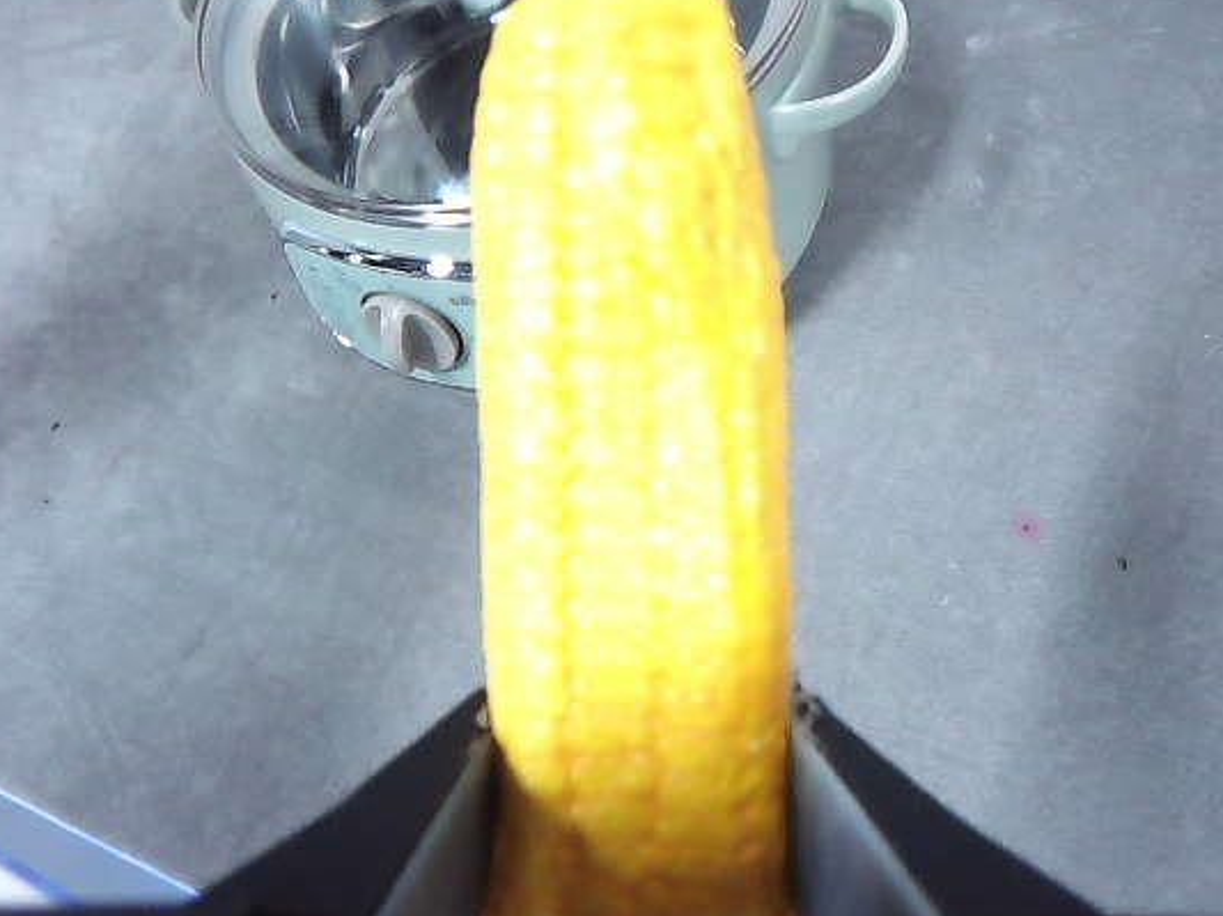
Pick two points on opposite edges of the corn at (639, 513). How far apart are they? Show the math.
Real size ≈ 3.2 cm
Endpoints: (483, 514), (786, 513)
Size in pixels = √((786 - 483)² + (514 - 513)²) = 303 px
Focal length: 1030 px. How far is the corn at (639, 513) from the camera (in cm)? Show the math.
Depth = focal length × real size / size in pixels = 1030 × 3.2 / 303 = 10.9 cm
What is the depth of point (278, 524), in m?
0.46
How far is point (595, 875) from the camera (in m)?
0.11
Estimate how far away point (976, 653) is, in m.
0.39
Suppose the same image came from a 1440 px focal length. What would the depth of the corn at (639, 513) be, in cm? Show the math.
Depth = focal length × real size / size in pixels = 1440 × 3.2 / 303 = 15.2 cm
